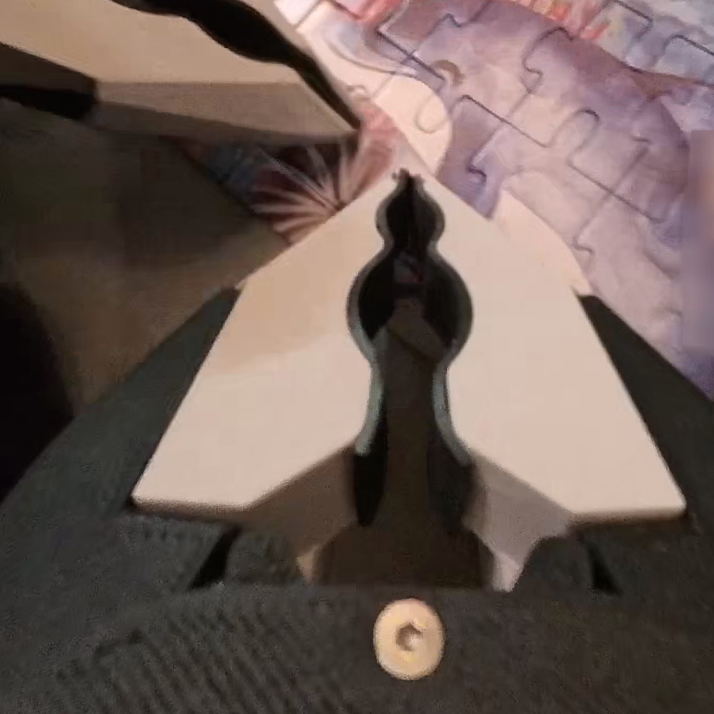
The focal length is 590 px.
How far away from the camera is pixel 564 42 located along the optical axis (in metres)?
0.141

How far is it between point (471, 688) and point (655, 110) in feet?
0.456

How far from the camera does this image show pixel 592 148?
139 millimetres

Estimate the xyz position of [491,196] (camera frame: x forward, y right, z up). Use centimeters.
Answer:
(14.5, 3.5, 4.3)

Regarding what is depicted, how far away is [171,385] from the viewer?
83 mm

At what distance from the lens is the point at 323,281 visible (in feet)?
0.318

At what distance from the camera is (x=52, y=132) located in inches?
6.92

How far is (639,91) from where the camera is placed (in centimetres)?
13.6

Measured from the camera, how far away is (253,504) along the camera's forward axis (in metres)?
0.070

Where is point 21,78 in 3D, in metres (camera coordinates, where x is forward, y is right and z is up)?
(0.102, -0.059, 0.050)

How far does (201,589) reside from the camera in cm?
6.6

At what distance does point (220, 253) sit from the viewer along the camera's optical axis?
16.1 cm

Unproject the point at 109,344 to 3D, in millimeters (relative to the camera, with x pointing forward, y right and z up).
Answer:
(167, -65, 6)
